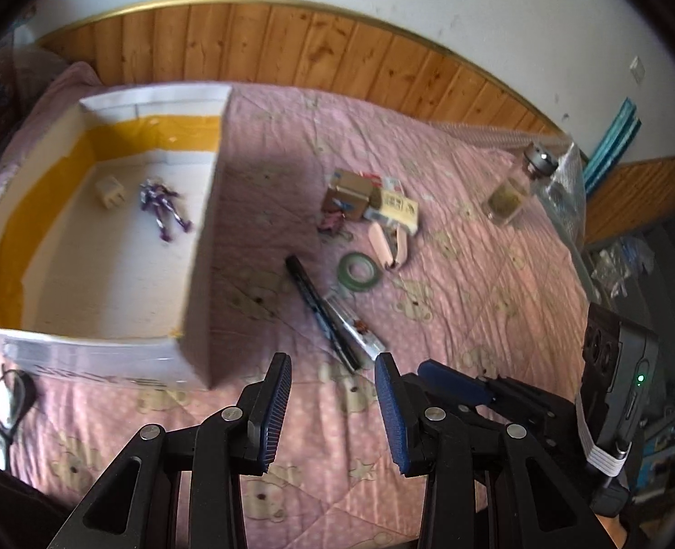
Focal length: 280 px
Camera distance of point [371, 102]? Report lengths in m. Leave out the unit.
0.613
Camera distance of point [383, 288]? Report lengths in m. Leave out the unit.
0.320
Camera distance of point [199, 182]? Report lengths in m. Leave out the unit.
0.321
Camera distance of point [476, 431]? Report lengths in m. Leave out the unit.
0.069
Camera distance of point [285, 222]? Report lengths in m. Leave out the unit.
0.329
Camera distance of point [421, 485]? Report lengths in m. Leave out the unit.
0.206
